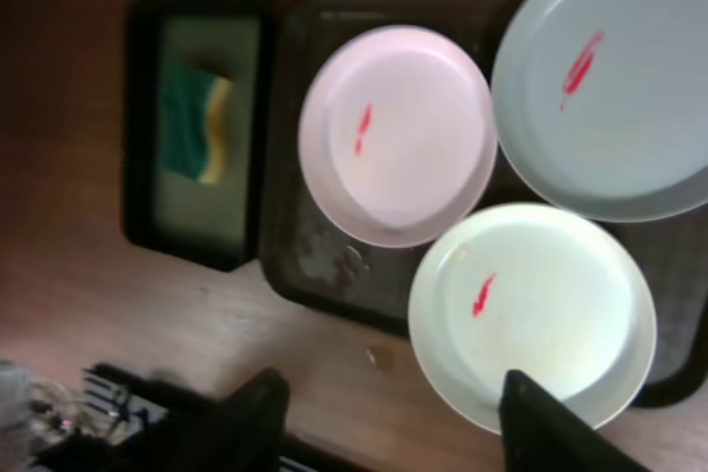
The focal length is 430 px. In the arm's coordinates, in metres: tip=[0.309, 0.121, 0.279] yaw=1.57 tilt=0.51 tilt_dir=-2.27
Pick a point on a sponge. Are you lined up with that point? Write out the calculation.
Sponge: at (193, 88)
Going straight down, the gripper lands at: (526, 243)
Error right in the picture ≈ -0.339 m
Error up in the picture ≈ 0.146 m
Picture right, in the arm's axes = (cos(yaw), sin(yaw)) = (cos(1.57), sin(1.57)) = (0.001, 1.000)
Picture up, in the arm's axes = (-sin(yaw), cos(yaw)) = (-1.000, 0.001)
Move = error right × picture right + error up × picture up = -0.339 × (0.001, 1.000) + 0.146 × (-1.000, 0.001) = (-0.146, -0.339) m
Target = tip + move = (0.309, 0.121) + (-0.146, -0.339) = (0.163, -0.218) m
Length of the move = √((-0.146)² + (-0.339)²) = 0.369 m
Lined up (within 0.02 m)? 0.369 ≥ 0.02, so no
